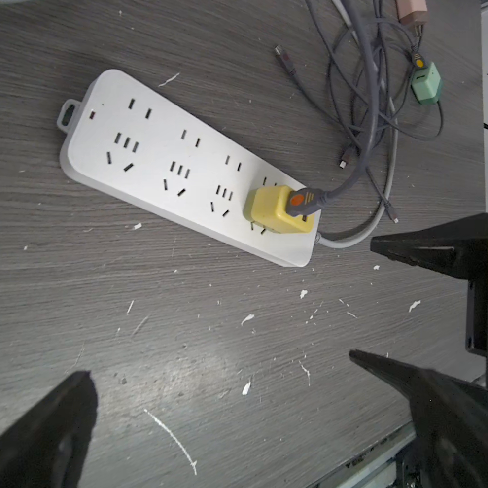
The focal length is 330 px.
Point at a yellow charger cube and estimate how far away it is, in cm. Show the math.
Location: (266, 202)
Edge pixels: (279, 186), (279, 232)
Size in the image = 232 - 186 = 46 px
True size ≈ 3.6 cm
Distance from the camera = focal length * true size / size in the image = 330 * 3.6 / 46 = 25.8 cm
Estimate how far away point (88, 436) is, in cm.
9.5
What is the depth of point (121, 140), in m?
0.221
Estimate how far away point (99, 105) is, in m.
0.214
